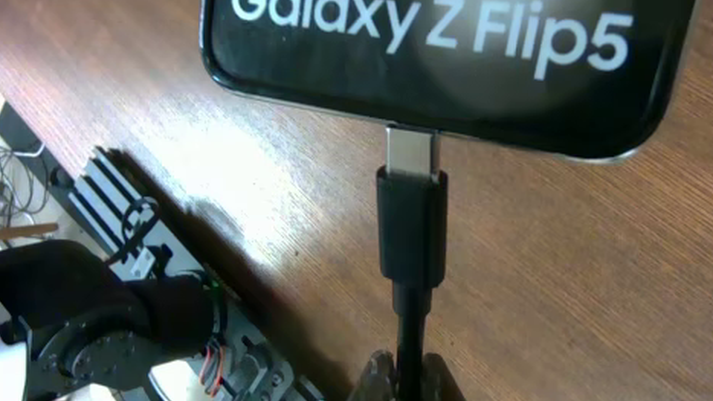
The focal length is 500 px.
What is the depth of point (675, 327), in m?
0.28
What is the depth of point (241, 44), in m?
0.08
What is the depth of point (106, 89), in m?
0.49
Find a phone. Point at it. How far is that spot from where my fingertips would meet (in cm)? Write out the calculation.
Where the fingertips would meet: at (412, 377), depth ≈ 9.5 cm
Phone: at (490, 31), depth ≈ 6.5 cm
Forward = object depth - fingertip depth = 6.5 - 9.5 = -3.0 cm
Right of the fingertips ≈ 1.0 cm
Down from the fingertips ≈ -5.6 cm
Total distance = sqrt(forward^2 + right^2 + down^2) = sqrt((-3.0)^2 + 1.0^2 + (-5.6)^2) = 6.4 cm
